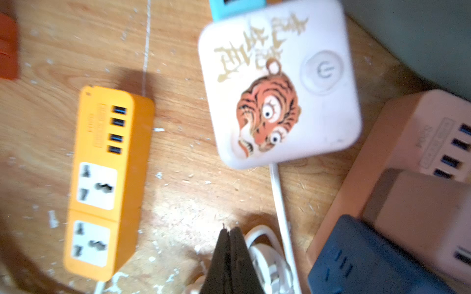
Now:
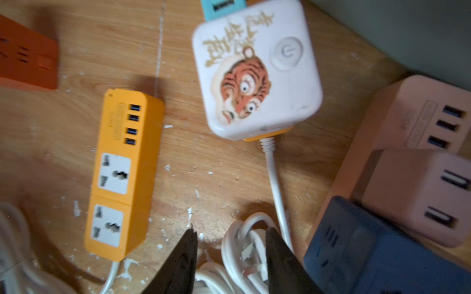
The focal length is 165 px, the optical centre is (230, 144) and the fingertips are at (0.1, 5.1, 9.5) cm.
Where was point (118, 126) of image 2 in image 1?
[99, 131]
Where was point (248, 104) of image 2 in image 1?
[271, 134]
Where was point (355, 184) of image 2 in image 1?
[364, 203]
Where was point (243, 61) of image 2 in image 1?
[266, 78]
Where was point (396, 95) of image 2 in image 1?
[414, 111]
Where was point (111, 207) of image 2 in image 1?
[94, 224]
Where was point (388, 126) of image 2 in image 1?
[403, 143]
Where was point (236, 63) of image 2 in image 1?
[257, 80]
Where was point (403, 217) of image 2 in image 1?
[428, 255]
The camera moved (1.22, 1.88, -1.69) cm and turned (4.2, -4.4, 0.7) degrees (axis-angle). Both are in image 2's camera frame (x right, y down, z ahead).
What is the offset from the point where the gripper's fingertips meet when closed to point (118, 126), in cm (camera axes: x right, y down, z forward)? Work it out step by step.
In image 1: (99, 131)
Lens distortion: small
Corrected for the turn = (99, 131) rotated by (-4.2, 4.4, -0.7) degrees = (119, 145)
Shift in y = 145 - 126 = 19 px
Pixels from centre = 145 - 144 = 1 px
Depth = (focal length · move down - pixels from centre · move ahead) / shift = (165 · 1.88 - 1 · (-1.69)) / 19 = (310.2 - (-1.69)) / 19 = 311.89 / 19 = 16.4 cm
Right of the camera = (x - centre x) · depth / focal length = (118 - 230) · 16.4 / 165 = -11.1 cm
Down from the camera = (y - centre y) · depth / focal length = (126 - 144) · 16.4 / 165 = -1.8 cm
Offset = (right, down, depth) - fingertips = (-11.1, -1.8, 16.4) - (0.1, 5.1, 9.5) = (-11.2, -6.9, 6.9) cm
Between the fingers? no
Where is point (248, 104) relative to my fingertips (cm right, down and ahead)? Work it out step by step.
In image 1: (271, 134)
Lens distortion: small
Corrected for the turn = (271, 134) rotated by (-4.2, 4.4, -0.7) degrees = (285, 145)
Shift in y = 145 - 104 = 41 px
Pixels from centre = 145 - 144 = 1 px
Depth = (focal length · move down - pixels from centre · move ahead) / shift = (165 · 1.88 - 1 · (-1.69)) / 41 = (310.2 - (-1.69)) / 41 = 311.89 / 41 = 7.6 cm
Right of the camera = (x - centre x) · depth / focal length = (248 - 230) · 7.6 / 165 = 0.8 cm
Down from the camera = (y - centre y) · depth / focal length = (104 - 144) · 7.6 / 165 = -1.8 cm
Offset = (right, down, depth) - fingertips = (0.8, -1.8, 7.6) - (0.1, 5.1, 9.5) = (0.7, -6.9, -1.9) cm
Between the fingers? no
